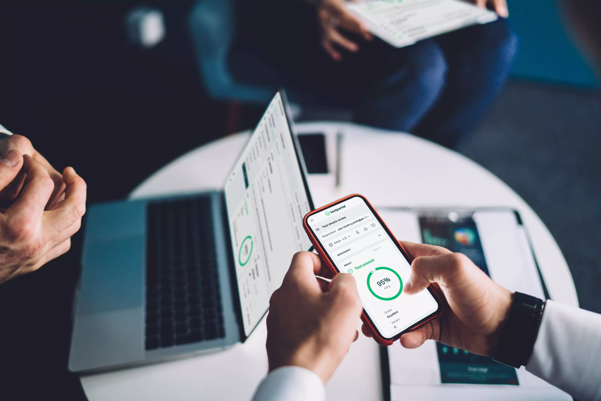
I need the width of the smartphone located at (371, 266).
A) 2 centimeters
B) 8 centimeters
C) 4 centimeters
B
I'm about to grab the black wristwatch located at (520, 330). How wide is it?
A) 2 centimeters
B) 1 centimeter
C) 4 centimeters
C
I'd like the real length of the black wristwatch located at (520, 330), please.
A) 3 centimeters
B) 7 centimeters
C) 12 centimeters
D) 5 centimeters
B
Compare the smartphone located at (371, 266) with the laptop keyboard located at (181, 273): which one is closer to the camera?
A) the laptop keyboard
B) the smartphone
B
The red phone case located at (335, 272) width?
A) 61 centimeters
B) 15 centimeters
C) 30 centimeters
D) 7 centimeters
D
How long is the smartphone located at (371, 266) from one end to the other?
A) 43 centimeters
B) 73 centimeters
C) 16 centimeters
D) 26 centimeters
C
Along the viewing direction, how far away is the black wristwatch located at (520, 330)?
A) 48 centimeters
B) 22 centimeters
A
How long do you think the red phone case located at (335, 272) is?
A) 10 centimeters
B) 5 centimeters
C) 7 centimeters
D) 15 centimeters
D
